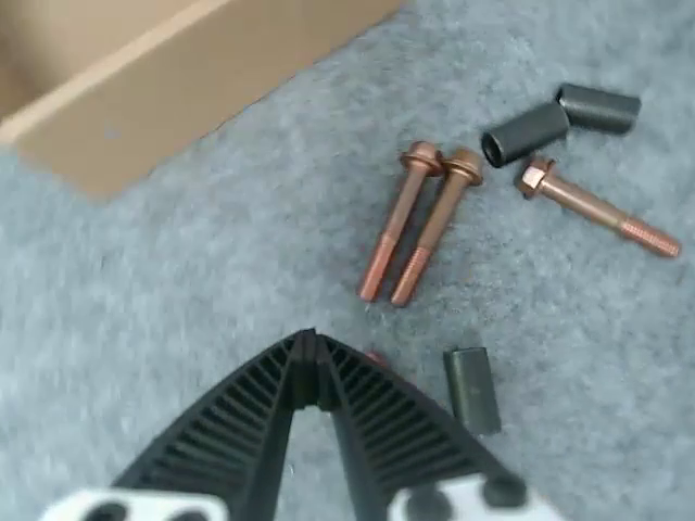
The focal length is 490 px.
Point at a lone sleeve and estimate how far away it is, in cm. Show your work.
Location: (471, 388)
Opposite edges: (464, 349), (479, 436)
Size in pixels = √((479 - 464)² + (436 - 349)²) = 88 px
Actual size ≈ 3.4 cm
Distance = focal length · actual size / size in pixels = 490 · 3.4 / 88 = 18.9 cm
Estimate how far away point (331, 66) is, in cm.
24.7
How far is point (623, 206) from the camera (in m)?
0.225
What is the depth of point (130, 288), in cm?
23.0
